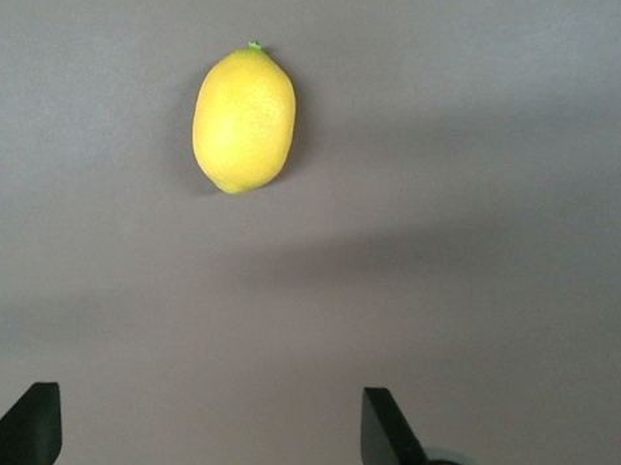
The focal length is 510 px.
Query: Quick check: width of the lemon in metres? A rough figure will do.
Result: 0.06
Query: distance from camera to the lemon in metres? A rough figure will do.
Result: 0.29
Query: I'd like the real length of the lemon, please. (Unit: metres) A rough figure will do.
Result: 0.08
